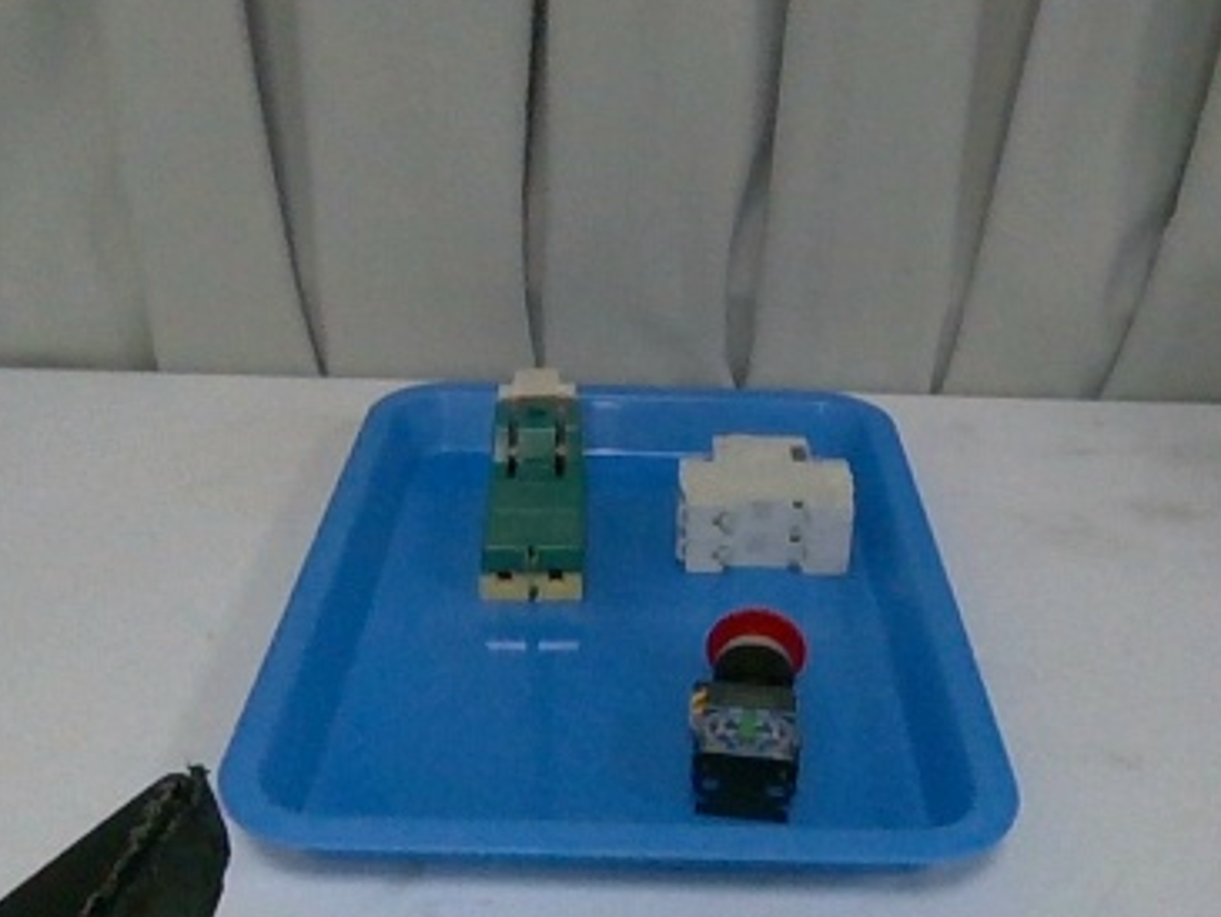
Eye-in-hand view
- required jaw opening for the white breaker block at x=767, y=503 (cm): 7
